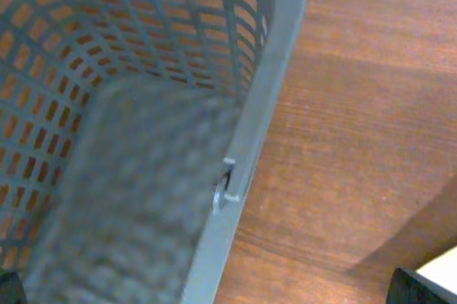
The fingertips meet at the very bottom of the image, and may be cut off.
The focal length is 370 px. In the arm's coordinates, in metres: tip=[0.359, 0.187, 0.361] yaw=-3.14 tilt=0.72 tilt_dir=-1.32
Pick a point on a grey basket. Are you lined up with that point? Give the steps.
Grey basket: at (68, 77)
Going straight down, the gripper lands at: (272, 259)
Offset right in the picture ≈ -0.240 m
Offset up in the picture ≈ 0.218 m
Picture right, in the arm's axes = (cos(yaw), sin(yaw)) = (cos(-3.14), sin(-3.14)) = (-1.000, -0.002)
Picture up, in the arm's axes = (-sin(yaw), cos(yaw)) = (0.002, -1.000)
Move = offset right * picture right + offset up * picture up = -0.240 * (-1.000, -0.002) + 0.218 * (0.002, -1.000) = (0.240, -0.218) m
Target = tip + move = (0.359, 0.187) + (0.240, -0.218) = (0.599, -0.031) m
Distance to move = sqrt(0.240^2 + (-0.218)^2) = 0.324 m
Lined up (within 0.02 m)? 0.324 >= 0.02, so no
